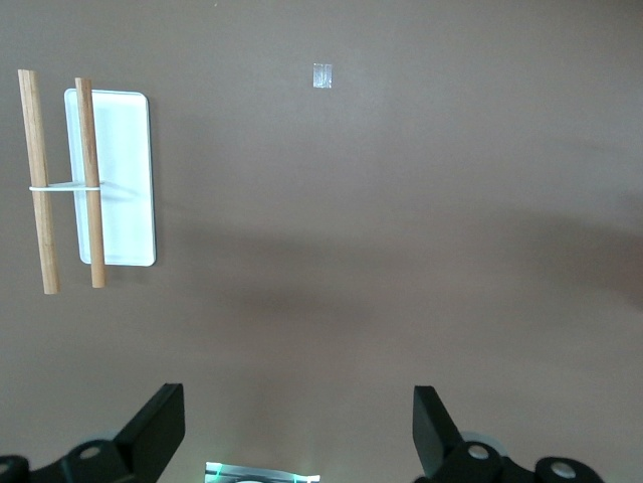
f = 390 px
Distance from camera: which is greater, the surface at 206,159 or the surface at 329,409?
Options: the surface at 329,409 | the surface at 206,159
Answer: the surface at 329,409
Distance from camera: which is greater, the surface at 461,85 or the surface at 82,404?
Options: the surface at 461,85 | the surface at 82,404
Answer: the surface at 82,404
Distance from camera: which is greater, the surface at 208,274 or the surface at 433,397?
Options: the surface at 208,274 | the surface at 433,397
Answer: the surface at 208,274
